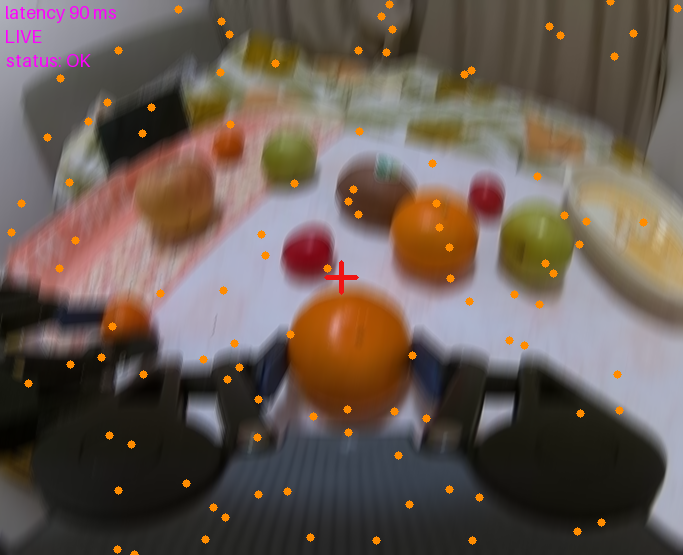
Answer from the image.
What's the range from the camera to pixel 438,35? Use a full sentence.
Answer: Looking through the camera, pixel 438,35 is about 103.4 centimeters away.
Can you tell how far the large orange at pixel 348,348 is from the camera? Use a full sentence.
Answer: The z-distance from the camera to the large orange at pixel 348,348 is 12.8 centimeters.
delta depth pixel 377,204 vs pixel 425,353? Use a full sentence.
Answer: Depth-wise, pixel 377,204 exceeds pixel 425,353 by 10.9 centimeters.
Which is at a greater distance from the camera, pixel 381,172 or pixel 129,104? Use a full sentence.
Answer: For pixel 381,172 versus pixel 129,104, the deeper object is pixel 129,104.
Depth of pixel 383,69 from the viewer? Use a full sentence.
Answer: From the viewpoint of this photo, pixel 383,69 is 109.2 centimeters away.
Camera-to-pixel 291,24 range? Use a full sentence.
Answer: Pixel 291,24 lies at roughly 113.4 centimeters from the camera.
